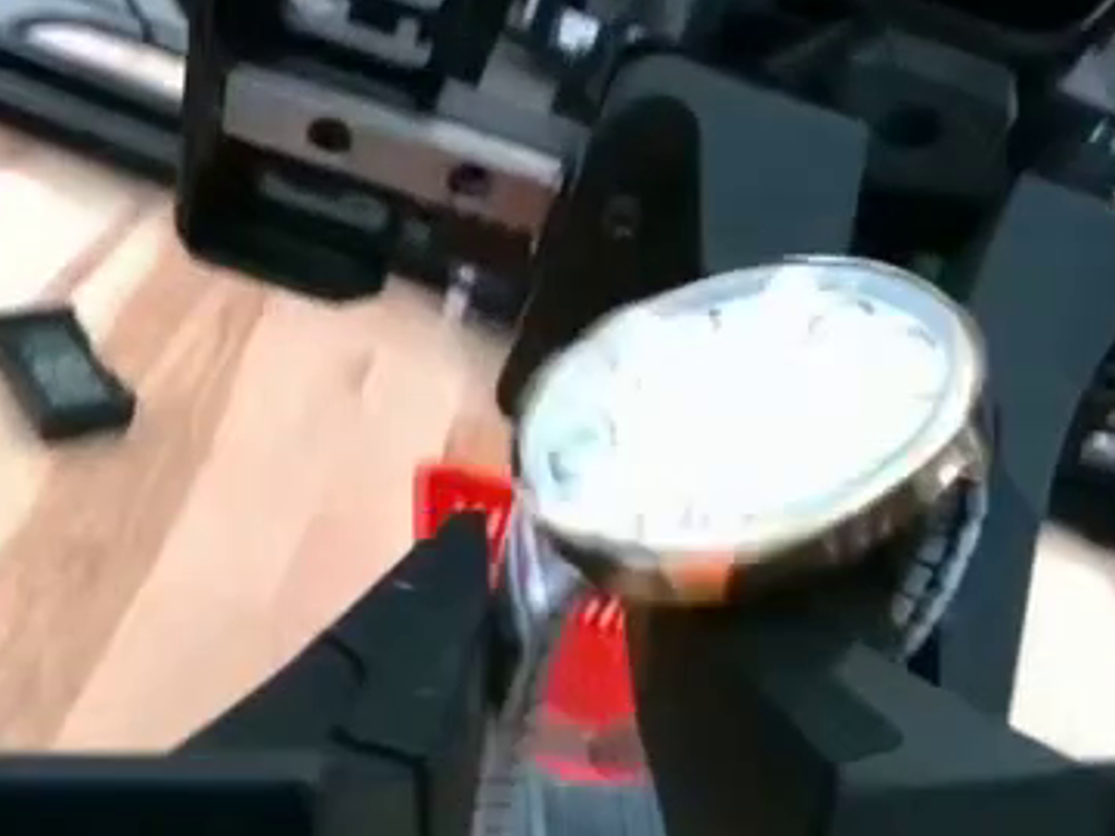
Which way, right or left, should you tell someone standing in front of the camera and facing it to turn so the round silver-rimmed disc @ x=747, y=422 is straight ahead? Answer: left
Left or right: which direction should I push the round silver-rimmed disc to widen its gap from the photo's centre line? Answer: right
